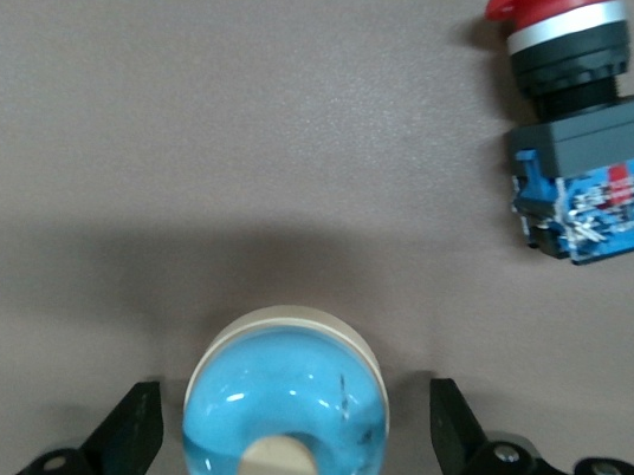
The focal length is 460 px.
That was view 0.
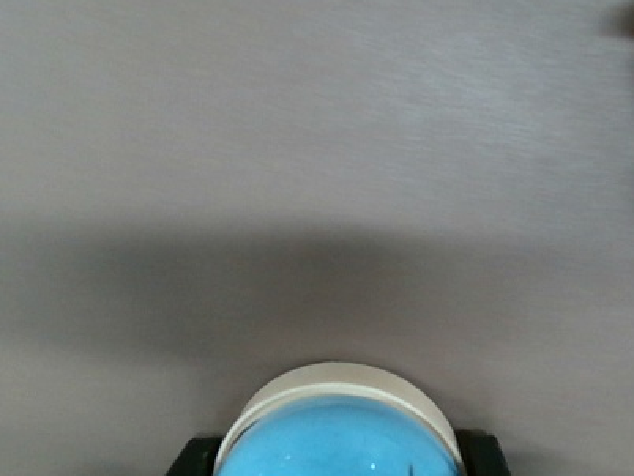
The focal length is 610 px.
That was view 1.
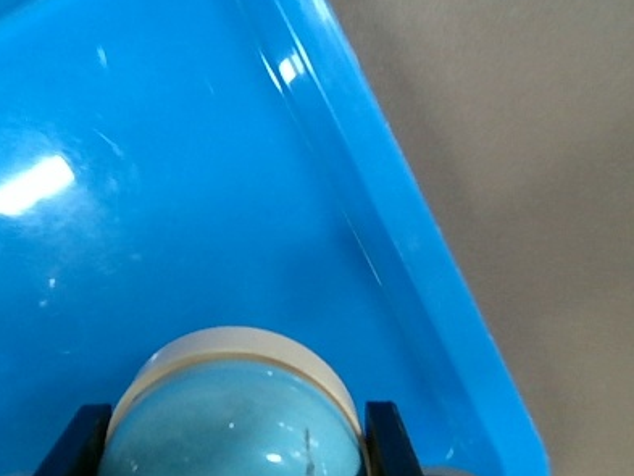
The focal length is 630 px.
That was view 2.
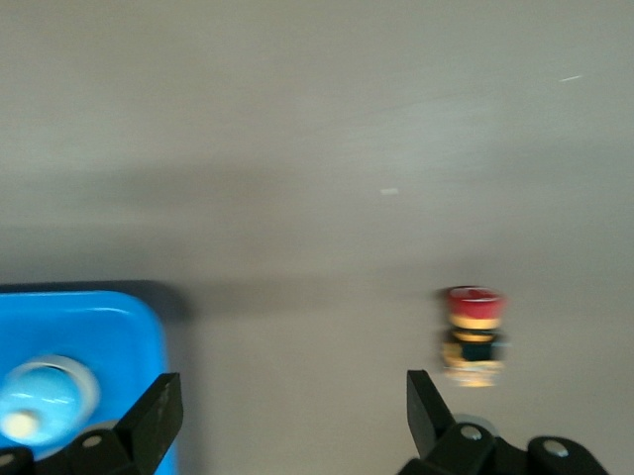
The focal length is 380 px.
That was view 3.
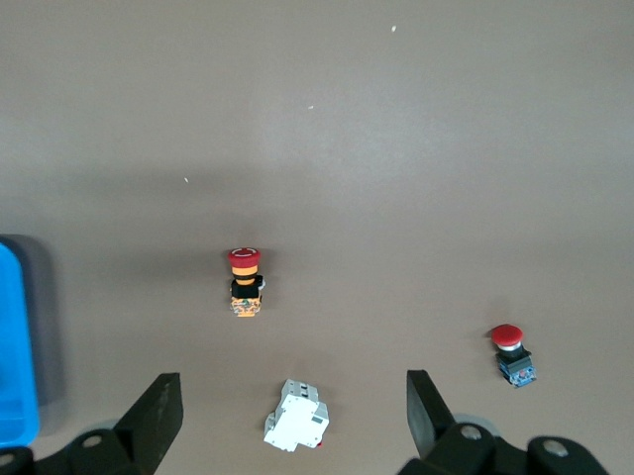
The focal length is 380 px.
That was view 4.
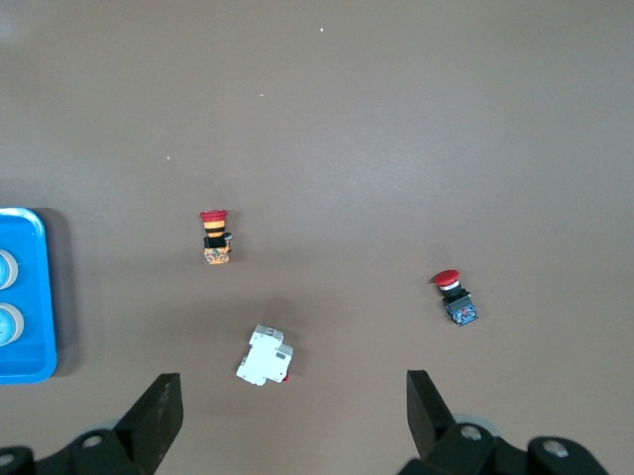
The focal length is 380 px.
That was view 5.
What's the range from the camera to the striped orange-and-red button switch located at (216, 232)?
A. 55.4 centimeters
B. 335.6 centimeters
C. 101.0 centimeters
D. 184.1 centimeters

A. 55.4 centimeters

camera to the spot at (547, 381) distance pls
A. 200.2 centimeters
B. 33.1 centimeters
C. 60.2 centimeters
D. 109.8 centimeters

C. 60.2 centimeters

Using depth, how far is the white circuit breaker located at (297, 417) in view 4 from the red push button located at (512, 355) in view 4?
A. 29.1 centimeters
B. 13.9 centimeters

A. 29.1 centimeters

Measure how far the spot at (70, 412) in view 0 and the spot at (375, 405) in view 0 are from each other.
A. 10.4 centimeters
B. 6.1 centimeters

A. 10.4 centimeters

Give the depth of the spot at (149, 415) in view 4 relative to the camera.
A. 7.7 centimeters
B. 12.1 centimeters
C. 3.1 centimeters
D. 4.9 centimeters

B. 12.1 centimeters

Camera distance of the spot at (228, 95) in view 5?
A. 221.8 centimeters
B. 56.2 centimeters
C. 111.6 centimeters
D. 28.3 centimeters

B. 56.2 centimeters

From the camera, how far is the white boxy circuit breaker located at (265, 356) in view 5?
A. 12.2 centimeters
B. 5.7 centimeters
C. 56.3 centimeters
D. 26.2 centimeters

C. 56.3 centimeters

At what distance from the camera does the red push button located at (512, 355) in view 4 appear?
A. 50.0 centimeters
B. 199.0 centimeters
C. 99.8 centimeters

A. 50.0 centimeters

